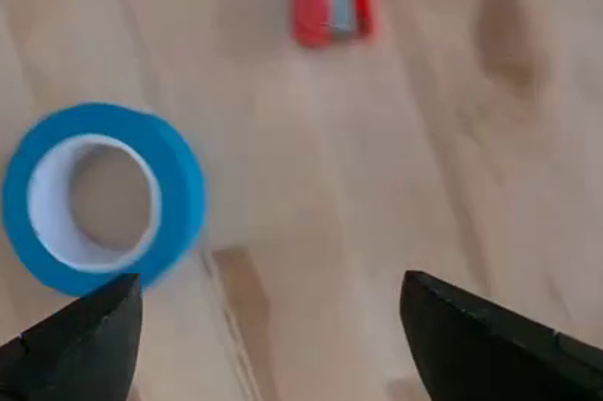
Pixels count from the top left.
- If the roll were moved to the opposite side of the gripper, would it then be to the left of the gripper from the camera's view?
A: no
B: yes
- A
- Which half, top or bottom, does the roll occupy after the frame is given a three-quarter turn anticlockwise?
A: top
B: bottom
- A
